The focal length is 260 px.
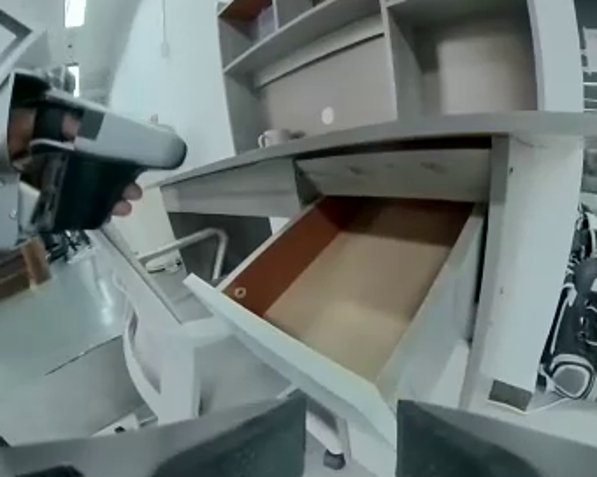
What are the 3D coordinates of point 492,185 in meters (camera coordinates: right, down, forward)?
(0.125, -0.039, 0.145)

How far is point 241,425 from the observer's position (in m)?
0.081

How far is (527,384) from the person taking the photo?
0.456 meters

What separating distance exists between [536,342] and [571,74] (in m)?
0.574

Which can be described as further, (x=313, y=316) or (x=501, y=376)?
(x=501, y=376)

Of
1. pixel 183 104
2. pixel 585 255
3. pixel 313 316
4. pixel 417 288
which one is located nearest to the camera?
pixel 417 288

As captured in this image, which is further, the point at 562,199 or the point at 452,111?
the point at 452,111

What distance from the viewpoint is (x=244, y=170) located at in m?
0.368

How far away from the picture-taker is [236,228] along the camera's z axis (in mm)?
925

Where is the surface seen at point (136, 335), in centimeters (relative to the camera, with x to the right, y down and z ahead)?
(-36.9, 20.3, 54.2)

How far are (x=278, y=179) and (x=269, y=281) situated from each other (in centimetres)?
12.1

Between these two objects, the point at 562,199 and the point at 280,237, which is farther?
the point at 562,199

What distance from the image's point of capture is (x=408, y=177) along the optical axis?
207mm

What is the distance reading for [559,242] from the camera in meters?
0.355

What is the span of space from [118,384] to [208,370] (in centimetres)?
78.5

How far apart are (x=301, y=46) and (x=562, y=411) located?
1311 mm

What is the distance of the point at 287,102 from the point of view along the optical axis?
84.0cm

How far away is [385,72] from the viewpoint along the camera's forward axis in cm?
56.7

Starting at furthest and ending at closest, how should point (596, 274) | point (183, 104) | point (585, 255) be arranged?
1. point (183, 104)
2. point (585, 255)
3. point (596, 274)

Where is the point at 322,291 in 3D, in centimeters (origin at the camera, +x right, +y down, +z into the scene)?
(2.3, 5.4, 26.5)

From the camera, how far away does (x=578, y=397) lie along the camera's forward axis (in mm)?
394

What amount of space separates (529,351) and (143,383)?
82.7 centimetres

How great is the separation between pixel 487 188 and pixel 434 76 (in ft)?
1.538
